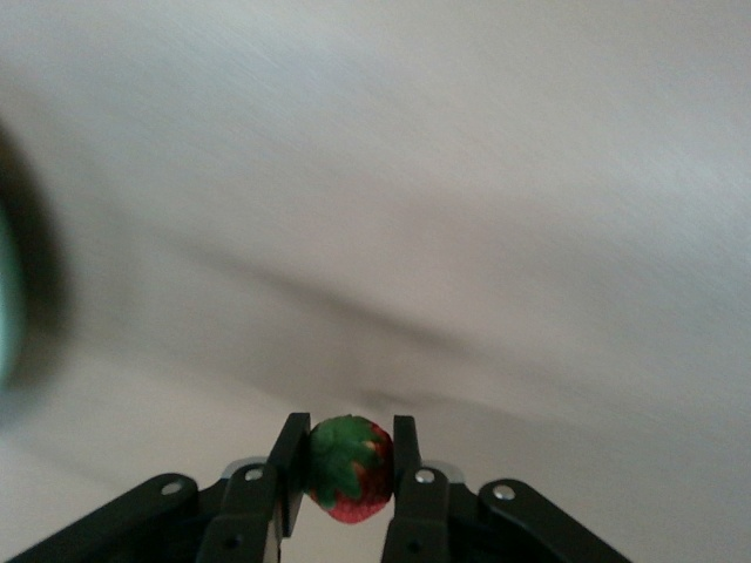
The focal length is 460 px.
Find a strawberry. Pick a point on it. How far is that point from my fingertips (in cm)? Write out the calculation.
Where the fingertips would meet: pixel (350, 458), depth ≈ 16.4 cm
Strawberry: pixel (349, 469), depth ≈ 13.4 cm
Ahead = object depth - fingertip depth = 13.4 - 16.4 = -3.0 cm
Right of the fingertips ≈ 0.1 cm
Down from the fingertips ≈ -0.8 cm
Distance = √(ahead² + right² + down²) = √((-3.0)² + 0.1² + (-0.8)²) = 3.1 cm
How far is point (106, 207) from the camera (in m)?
0.19
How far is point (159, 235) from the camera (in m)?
0.19
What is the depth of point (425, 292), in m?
0.17
